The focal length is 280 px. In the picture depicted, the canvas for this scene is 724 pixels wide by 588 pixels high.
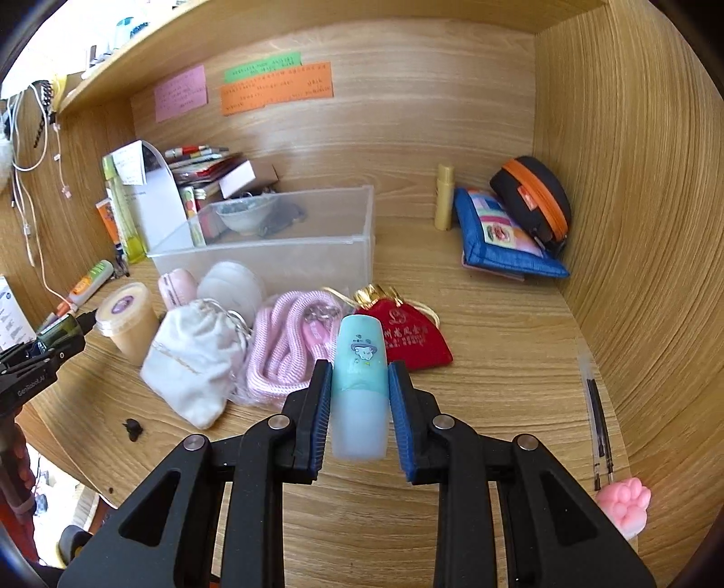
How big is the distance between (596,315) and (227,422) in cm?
33.8

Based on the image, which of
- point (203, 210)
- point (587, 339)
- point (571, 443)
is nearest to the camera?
point (571, 443)

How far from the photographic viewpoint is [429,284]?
30.1 cm

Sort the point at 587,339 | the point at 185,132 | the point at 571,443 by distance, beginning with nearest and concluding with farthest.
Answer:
the point at 571,443, the point at 587,339, the point at 185,132

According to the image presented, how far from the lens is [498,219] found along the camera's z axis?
0.284 metres

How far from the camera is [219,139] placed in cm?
40.6

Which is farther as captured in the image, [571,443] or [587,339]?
[587,339]

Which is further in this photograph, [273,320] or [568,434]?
[273,320]

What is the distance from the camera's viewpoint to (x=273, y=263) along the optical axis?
0.816ft

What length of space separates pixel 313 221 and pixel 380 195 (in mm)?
130

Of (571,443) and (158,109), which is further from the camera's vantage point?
(158,109)

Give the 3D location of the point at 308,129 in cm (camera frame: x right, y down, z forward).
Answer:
(-7.8, -27.5, 38.5)

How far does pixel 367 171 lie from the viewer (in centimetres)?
41.6

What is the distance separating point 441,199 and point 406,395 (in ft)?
1.150

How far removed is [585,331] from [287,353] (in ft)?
0.949

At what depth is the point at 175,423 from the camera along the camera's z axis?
6.76 inches

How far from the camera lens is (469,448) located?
6.5 cm

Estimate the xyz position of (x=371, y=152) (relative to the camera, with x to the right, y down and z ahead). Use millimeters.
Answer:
(22, -233, 395)

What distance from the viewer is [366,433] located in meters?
0.099

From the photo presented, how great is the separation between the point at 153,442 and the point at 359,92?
1.607 ft

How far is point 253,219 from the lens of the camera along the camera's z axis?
38.7 cm

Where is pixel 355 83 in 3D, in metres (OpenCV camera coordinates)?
(-0.003, -0.327, 0.327)

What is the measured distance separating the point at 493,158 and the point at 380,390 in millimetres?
411
